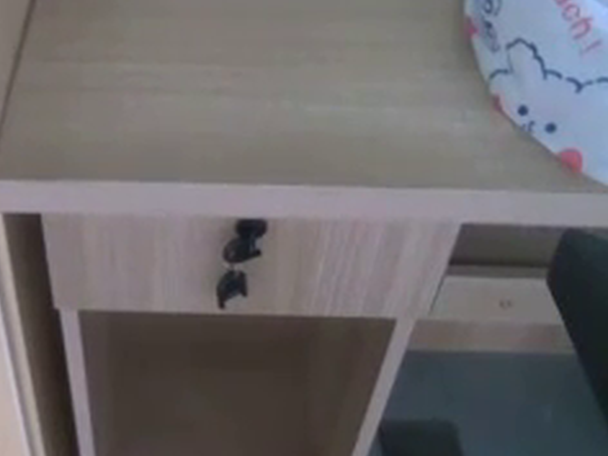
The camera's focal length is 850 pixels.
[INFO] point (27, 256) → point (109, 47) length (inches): 6.9
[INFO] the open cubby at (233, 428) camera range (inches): 42.9
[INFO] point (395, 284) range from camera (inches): 26.1
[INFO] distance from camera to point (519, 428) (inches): 50.7
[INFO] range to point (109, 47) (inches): 25.7
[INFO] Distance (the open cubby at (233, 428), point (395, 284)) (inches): 19.8
